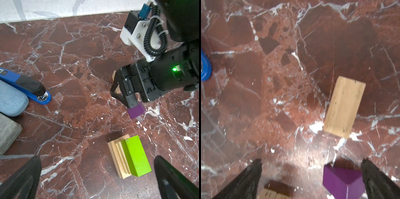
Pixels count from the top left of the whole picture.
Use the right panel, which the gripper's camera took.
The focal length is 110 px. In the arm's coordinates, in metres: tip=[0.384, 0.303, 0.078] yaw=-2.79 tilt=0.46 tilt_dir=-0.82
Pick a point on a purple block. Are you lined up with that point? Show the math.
Purple block: at (343, 181)
Where the gripper would land: (317, 135)
Offset right in the picture ≈ 0.033 m
Offset up in the picture ≈ -0.043 m
Picture right, in the arm's axes = (cos(yaw), sin(yaw)) = (cos(-2.79), sin(-2.79)) = (-0.939, -0.344)
Picture up, in the arm's axes = (-sin(yaw), cos(yaw)) = (0.344, -0.939)
Move = offset right × picture right + offset up × picture up = 0.033 × (-0.939, -0.344) + (-0.043) × (0.344, -0.939) = (-0.046, 0.029) m
New position = tip + move = (0.384, 0.303) + (-0.046, 0.029) = (0.338, 0.332) m
Distance to move = √((-0.046)² + 0.029²) = 0.054 m
Lined up (within 0.02 m)? 0.054 ≥ 0.02, so no
